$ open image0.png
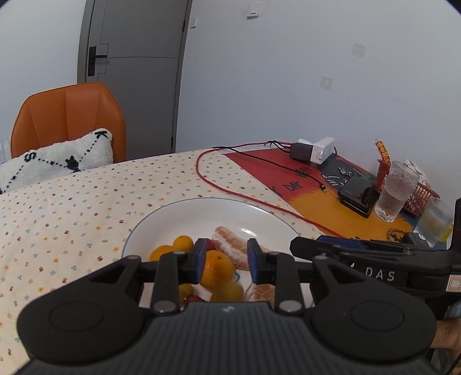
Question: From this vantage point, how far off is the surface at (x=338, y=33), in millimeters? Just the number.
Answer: 584

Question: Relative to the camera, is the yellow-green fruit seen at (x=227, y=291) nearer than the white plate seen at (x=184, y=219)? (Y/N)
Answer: Y.

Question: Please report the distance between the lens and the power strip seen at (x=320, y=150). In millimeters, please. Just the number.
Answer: 523

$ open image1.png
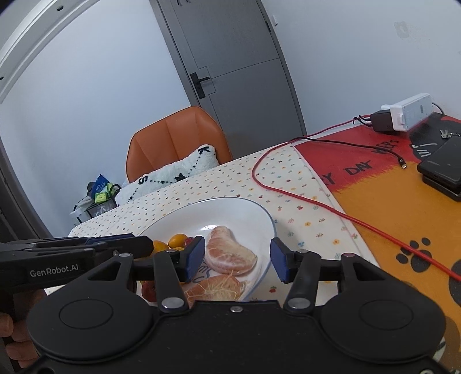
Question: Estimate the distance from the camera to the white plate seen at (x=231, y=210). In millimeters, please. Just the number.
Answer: 284

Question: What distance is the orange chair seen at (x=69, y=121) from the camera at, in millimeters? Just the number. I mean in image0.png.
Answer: 631

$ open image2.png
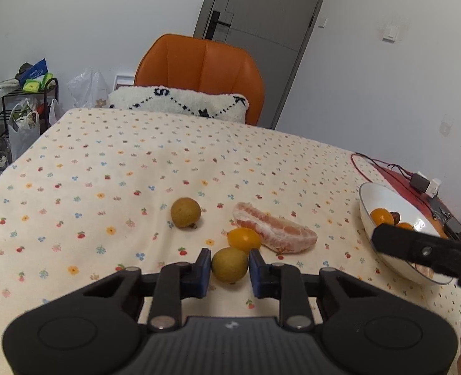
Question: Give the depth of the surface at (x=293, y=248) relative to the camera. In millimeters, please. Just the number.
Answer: 204

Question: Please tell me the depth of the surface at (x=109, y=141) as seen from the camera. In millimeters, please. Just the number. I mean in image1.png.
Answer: 1788

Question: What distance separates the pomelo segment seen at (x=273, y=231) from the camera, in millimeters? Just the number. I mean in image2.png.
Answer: 205

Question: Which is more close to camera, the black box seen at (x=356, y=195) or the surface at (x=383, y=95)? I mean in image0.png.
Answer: black box seen at (x=356, y=195)

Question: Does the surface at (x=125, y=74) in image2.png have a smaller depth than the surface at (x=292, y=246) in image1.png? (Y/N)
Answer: N.

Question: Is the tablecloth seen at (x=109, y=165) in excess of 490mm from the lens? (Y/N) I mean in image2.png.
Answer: N.

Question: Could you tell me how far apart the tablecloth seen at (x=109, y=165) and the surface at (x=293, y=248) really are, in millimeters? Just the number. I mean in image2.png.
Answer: 218

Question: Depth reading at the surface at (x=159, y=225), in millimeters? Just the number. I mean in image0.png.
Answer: 249

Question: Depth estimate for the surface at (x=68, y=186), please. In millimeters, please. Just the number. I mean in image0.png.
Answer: 327

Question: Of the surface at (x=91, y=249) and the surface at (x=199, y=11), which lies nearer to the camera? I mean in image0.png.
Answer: surface at (x=91, y=249)

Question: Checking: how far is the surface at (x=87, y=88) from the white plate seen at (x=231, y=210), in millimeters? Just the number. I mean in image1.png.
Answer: 2140

